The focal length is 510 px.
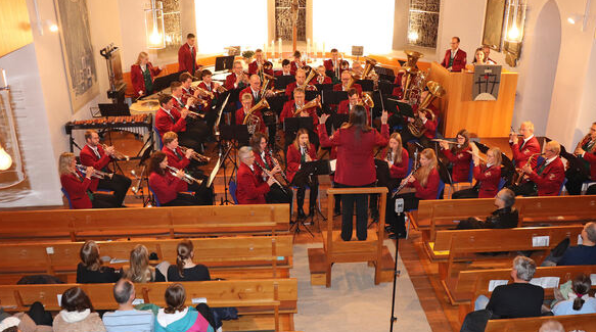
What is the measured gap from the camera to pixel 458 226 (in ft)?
19.7

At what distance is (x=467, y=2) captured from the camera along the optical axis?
41.7ft

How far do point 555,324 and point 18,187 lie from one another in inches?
300

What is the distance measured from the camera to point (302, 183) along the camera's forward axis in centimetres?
641

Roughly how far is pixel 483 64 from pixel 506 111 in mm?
1091

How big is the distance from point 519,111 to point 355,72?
3.58 m

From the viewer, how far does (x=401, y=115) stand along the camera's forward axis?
31.2ft

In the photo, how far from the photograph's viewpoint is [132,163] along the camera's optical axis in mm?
9271

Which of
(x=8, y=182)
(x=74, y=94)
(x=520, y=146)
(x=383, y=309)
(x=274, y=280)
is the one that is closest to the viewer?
(x=8, y=182)

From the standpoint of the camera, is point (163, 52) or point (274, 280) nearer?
point (274, 280)

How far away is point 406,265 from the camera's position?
6.42 meters

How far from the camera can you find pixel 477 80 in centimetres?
933

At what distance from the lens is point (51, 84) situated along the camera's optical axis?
797 centimetres

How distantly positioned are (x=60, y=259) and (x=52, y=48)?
4158 millimetres

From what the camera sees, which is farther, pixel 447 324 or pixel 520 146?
pixel 520 146

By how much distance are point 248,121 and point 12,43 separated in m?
3.66

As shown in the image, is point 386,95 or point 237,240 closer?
point 237,240

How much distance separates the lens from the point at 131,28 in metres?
11.8

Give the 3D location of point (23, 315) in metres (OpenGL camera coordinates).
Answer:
(-2.22, -1.20, -4.22)

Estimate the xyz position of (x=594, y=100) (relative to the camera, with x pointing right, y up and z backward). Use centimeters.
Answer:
(476, 105, -811)

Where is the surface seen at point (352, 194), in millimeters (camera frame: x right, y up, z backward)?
(622, -328, -5871)

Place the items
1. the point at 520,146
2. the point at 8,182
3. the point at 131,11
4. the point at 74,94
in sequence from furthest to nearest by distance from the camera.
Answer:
1. the point at 131,11
2. the point at 74,94
3. the point at 520,146
4. the point at 8,182

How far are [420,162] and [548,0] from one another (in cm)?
524
